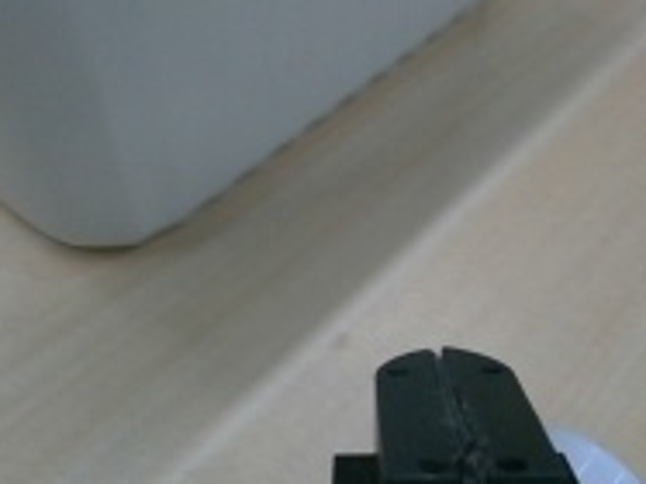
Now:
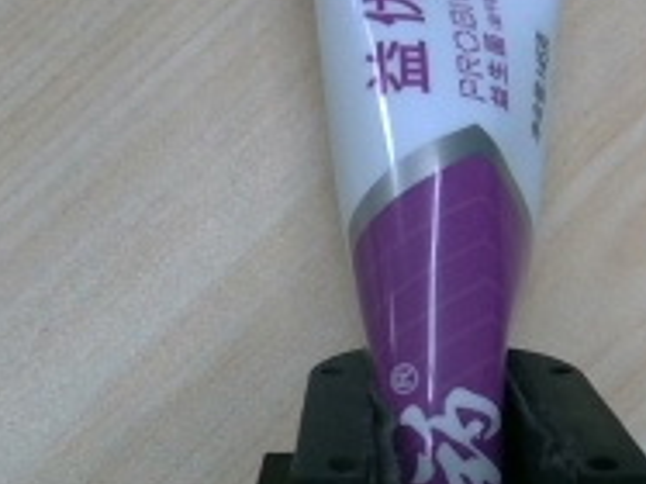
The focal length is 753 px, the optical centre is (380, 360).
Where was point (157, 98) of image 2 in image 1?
out of view
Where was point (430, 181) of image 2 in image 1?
out of view
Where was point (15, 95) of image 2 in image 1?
out of view
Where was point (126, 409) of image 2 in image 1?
out of view
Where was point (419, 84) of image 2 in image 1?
out of view
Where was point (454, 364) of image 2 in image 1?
out of view
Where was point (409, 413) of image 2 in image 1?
moved
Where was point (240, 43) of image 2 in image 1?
out of view
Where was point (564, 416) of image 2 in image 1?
on the gripper
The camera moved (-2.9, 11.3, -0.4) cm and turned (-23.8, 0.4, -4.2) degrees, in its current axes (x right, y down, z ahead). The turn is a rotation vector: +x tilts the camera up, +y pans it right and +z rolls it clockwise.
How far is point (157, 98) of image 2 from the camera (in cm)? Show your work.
Match in image 1: out of view, so can't triangulate
Estimated depth ≈ 11.9 cm
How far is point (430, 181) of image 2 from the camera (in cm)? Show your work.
Match in image 1: out of view, so can't triangulate
Estimated depth ≈ 9.0 cm
